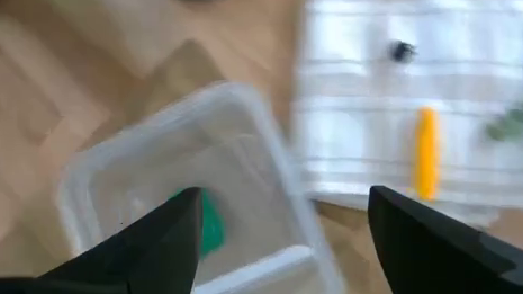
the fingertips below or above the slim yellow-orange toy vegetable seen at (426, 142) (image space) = Below
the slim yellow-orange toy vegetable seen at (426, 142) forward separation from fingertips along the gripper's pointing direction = 14.7 centimeters
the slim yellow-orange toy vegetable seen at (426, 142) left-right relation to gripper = Right
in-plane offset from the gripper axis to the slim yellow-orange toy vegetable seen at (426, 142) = Right: 11.1 centimeters, down: 3.7 centimeters
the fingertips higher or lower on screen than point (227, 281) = Higher
